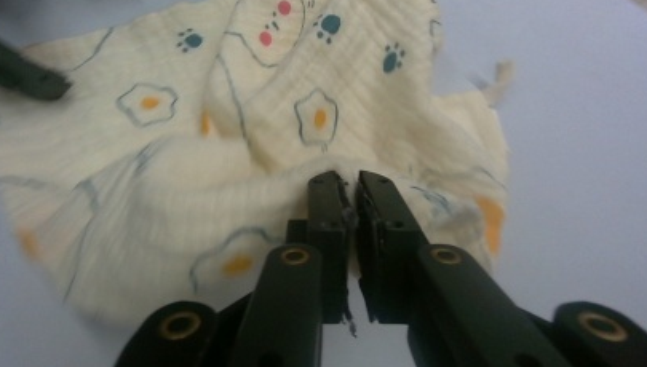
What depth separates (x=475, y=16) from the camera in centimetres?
25.8

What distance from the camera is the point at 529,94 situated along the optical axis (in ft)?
0.771

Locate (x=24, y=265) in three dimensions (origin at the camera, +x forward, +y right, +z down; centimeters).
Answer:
(15.1, -13.3, 3.7)

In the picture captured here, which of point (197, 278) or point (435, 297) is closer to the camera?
point (435, 297)

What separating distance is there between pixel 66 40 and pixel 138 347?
0.220 meters

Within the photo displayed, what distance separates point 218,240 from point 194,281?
0.016 m

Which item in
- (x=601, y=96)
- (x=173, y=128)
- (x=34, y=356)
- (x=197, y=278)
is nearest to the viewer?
(x=197, y=278)

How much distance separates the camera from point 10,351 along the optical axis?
0.458 ft

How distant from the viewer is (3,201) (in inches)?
6.29

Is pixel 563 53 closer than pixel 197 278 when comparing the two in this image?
No

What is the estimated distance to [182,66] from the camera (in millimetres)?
201

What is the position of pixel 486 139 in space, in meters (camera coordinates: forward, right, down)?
(0.209, 0.098, -0.026)

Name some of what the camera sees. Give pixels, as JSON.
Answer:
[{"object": "cream printed cloth", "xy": [243, 149]}]

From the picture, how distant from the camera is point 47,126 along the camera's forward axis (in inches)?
6.95

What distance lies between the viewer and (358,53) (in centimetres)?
19.6

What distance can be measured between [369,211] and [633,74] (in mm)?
288

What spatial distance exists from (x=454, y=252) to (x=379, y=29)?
0.523ft

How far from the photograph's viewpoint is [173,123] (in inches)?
7.32
